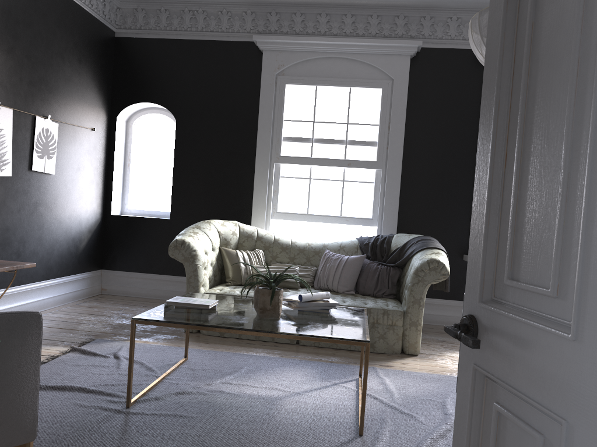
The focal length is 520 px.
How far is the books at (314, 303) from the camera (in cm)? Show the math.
Opposite edges: (288, 302), (338, 302)
Real span ~ 37.2 cm
Apparent span = 338 - 288 = 50 px
Distance = focal length * real span / apparent span = 520 * 37.2 / 50 = 386.9 cm
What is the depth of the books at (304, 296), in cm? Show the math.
Opposite edges: (285, 300), (330, 294)
Real span ~ 34.1 cm
Apparent span = sqrt((330 - 285)**2 + (300 - 294)**2) = 45 px
Distance = focal length * real span / apparent span = 520 * 34.1 / 45 = 394.0 cm
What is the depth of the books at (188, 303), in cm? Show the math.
Opposite edges: (166, 300), (216, 304)
Real span ~ 35.0 cm
Apparent span = sqrt((216 - 166)**2 + (304 - 300)**2) = 50 px
Distance = focal length * real span / apparent span = 520 * 35.0 / 50 = 364.0 cm
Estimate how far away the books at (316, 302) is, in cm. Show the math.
Opposite edges: (298, 303), (339, 302)
Real span ~ 29.7 cm
Apparent span = sqrt((339 - 298)**2 + (303 - 302)**2) = 41 px
Distance = focal length * real span / apparent span = 520 * 29.7 / 41 = 376.7 cm
